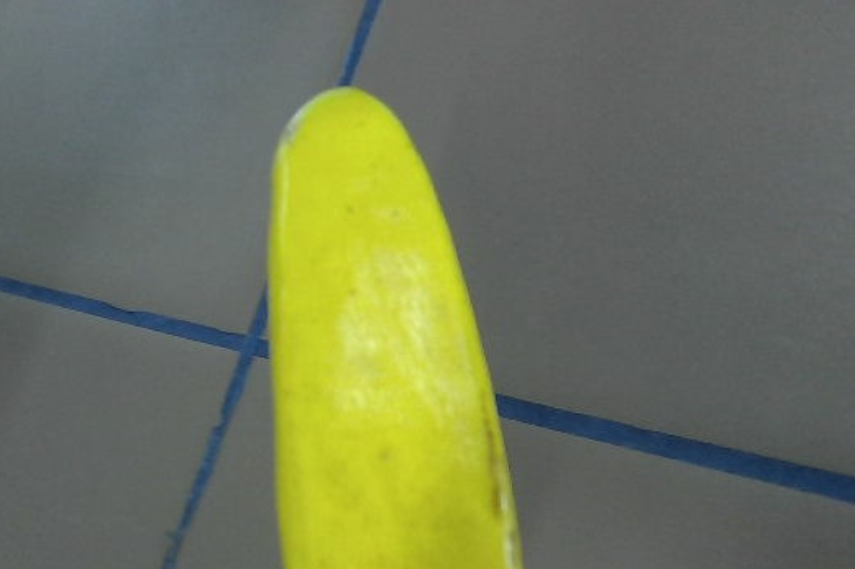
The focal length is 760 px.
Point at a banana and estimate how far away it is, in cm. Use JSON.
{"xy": [397, 514], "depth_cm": 12.1}
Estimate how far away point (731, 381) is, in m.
0.312
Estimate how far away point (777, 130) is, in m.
0.334
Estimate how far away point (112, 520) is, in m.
0.419
